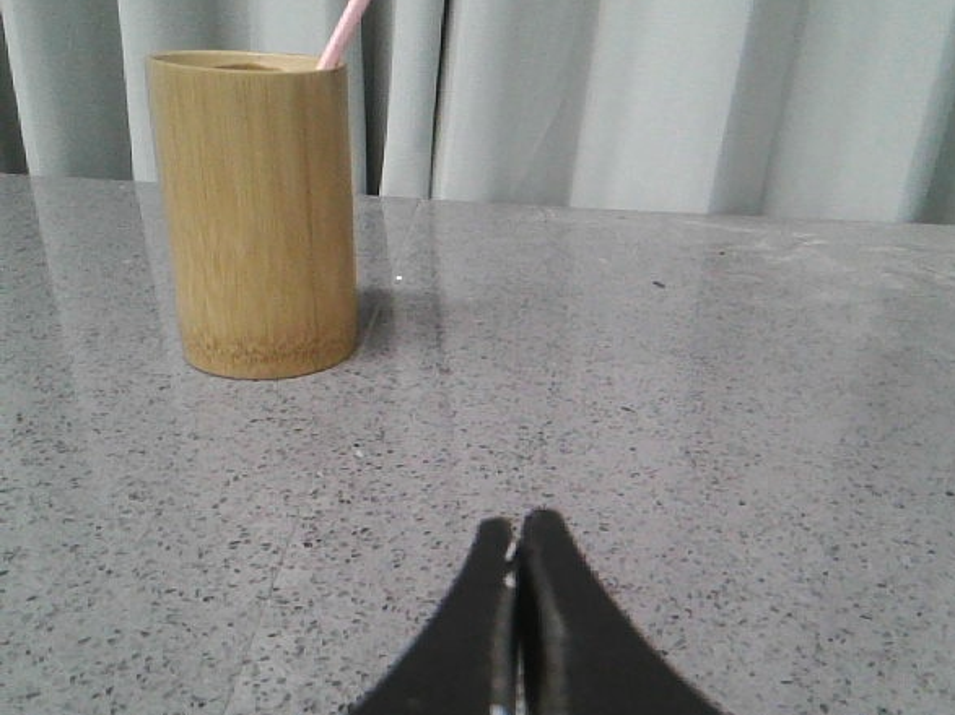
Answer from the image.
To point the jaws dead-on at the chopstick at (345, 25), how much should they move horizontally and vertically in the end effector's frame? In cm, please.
left: 7.6, up: 8.2

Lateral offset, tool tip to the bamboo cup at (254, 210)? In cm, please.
left: 10.6

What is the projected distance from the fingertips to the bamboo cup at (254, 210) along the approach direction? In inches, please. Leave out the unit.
8.4

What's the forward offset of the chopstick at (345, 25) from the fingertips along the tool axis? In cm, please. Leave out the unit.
26.6

